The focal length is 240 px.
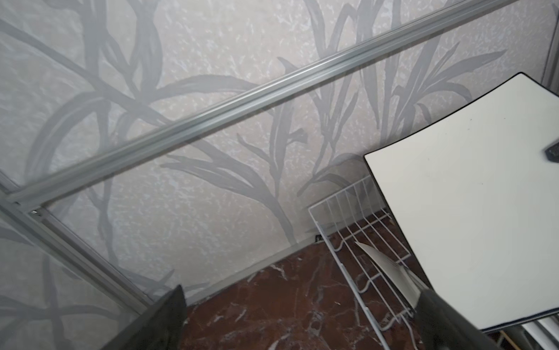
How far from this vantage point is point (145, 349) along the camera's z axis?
0.078m

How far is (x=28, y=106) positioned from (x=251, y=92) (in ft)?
1.113

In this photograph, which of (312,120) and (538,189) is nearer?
(538,189)

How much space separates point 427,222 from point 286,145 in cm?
33.7

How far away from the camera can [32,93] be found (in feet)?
1.297

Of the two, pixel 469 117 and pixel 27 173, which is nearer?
pixel 469 117

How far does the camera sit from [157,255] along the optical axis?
0.591 metres

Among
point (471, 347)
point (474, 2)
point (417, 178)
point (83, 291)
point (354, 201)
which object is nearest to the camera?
point (471, 347)

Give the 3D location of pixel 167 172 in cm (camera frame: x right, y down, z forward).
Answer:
(-22.2, -0.6, 50.3)

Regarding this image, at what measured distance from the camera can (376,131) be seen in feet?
1.869

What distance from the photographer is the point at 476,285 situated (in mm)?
198

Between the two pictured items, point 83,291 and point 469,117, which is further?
point 83,291

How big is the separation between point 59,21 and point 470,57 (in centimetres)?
79.1

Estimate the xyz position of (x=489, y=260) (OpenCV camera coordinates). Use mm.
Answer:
(190, 72, 203)

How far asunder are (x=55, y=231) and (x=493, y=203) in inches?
27.01

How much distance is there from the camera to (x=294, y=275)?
589 mm

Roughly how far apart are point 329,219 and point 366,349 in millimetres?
296

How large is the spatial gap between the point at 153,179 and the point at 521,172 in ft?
1.868

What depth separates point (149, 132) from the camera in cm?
43.5

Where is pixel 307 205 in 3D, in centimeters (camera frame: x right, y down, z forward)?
(7.8, 7.3, 62.9)

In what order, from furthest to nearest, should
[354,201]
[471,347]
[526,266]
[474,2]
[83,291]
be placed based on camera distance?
[354,201]
[83,291]
[474,2]
[526,266]
[471,347]

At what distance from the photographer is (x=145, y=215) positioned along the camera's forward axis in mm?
537

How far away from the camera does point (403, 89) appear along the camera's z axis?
53.2 centimetres
